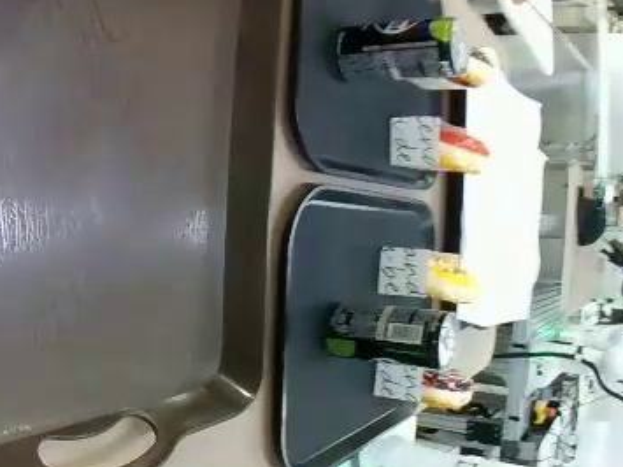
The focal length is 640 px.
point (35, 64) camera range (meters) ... 0.300
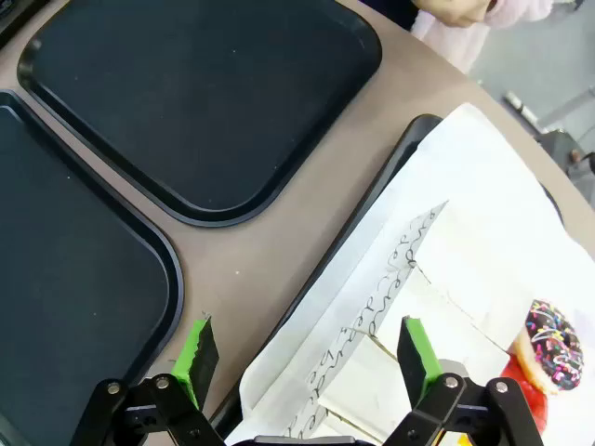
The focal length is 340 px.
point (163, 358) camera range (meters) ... 0.225
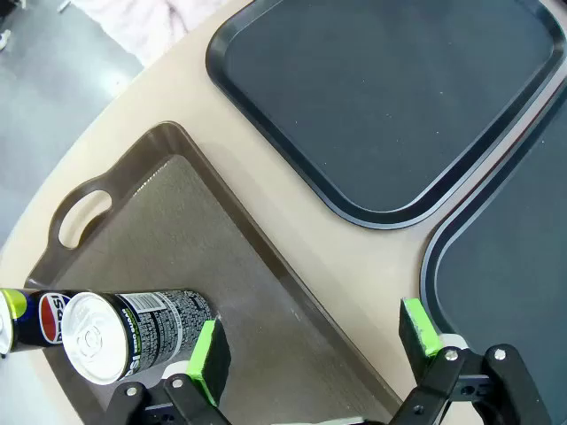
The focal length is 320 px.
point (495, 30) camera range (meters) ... 0.230
